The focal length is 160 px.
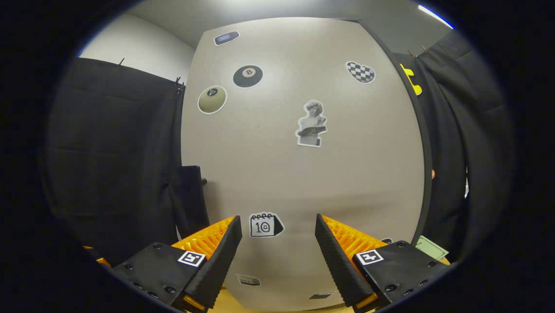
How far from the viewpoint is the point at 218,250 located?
8.1 centimetres

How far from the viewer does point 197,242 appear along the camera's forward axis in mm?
87

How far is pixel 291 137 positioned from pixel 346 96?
0.098 m

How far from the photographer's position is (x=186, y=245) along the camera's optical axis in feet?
0.257

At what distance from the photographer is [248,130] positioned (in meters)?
0.187

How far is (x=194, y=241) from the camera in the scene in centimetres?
8.7

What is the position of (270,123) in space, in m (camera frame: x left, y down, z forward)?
(0.008, -0.046, 0.184)

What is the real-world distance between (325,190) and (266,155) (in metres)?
0.083

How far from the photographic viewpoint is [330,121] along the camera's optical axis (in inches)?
6.89

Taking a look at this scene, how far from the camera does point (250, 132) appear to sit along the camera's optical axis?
187 mm

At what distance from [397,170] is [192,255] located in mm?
234

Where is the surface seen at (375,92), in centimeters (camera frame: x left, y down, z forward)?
(-14.0, -10.1, 16.9)

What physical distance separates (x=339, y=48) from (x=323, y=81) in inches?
3.82

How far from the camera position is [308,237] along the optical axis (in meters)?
0.166

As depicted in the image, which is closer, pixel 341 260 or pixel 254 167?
pixel 341 260

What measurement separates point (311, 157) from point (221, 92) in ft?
0.540

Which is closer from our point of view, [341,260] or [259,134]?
[341,260]

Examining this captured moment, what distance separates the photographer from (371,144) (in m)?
0.166

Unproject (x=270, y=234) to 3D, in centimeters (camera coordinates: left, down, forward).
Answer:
(0.9, 11.1, 17.2)

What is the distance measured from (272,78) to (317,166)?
0.146 metres

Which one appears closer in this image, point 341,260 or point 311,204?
point 341,260
